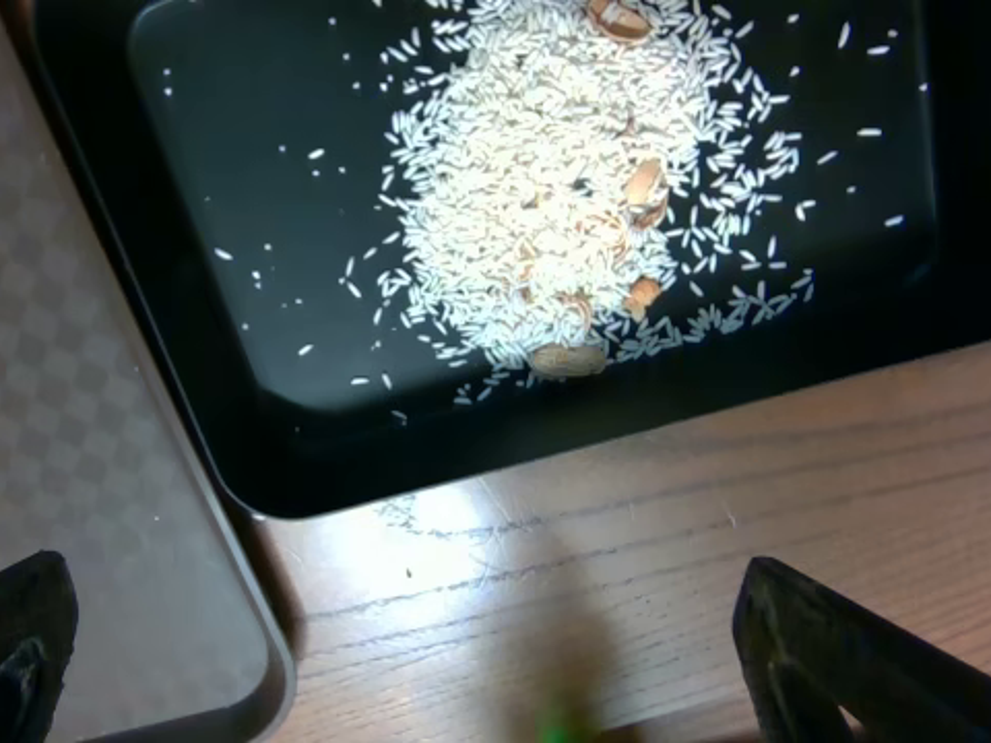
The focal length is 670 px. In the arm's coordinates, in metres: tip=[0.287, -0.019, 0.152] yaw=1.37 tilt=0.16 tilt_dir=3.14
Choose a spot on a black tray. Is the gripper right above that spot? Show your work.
Black tray: pixel (932, 285)
Where the gripper would land: (412, 343)
Error right in the image ≈ 0.185 m
Error up in the image ≈ 0.025 m
Image right, in the arm's axes = (cos(yaw), sin(yaw)) = (cos(1.37), sin(1.37)) = (0.199, 0.980)
Image up, in the arm's axes = (-sin(yaw), cos(yaw)) = (-0.980, 0.199)
Move = error right * image right + error up * image up = 0.185 * (0.199, 0.980) + 0.025 * (-0.980, 0.199) = (0.012, 0.186) m
Goal = tip + move = (0.287, -0.019) + (0.012, 0.186) = (0.299, 0.167) m
Length of the move = sqrt(0.012^2 + 0.186^2) = 0.186 m
Lined up (within 0.02 m)? 0.186 >= 0.02, so no
